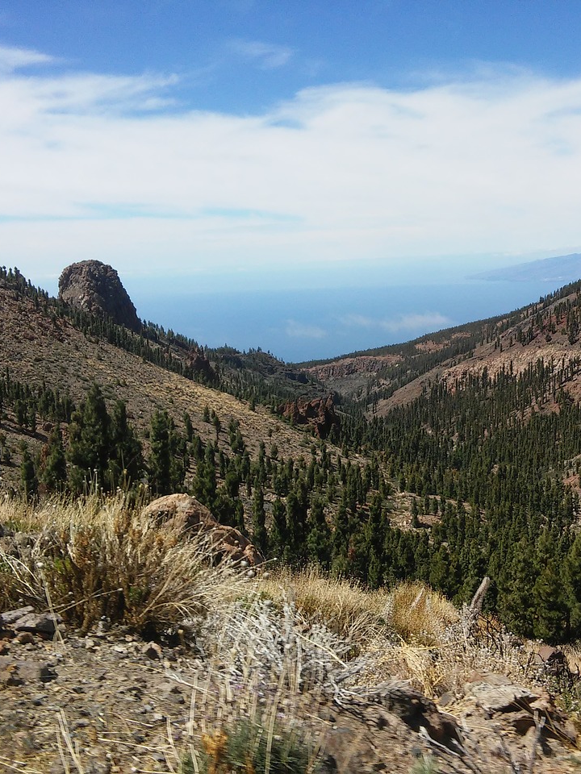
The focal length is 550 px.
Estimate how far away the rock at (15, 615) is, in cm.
348.6
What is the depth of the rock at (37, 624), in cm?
345.9
